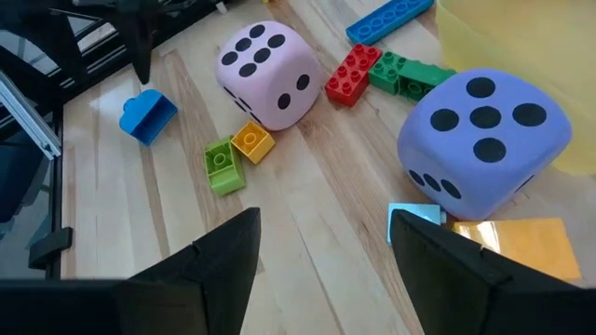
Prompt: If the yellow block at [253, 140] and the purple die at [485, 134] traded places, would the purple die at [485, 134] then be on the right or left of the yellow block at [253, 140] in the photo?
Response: Left.

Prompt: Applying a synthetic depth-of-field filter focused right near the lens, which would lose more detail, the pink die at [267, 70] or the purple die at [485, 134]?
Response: The pink die.

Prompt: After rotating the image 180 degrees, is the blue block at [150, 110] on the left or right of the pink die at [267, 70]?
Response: Right.

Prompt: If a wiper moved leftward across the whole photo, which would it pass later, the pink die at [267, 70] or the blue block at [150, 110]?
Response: The blue block.

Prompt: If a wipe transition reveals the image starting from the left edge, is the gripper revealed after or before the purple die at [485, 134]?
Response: Before.

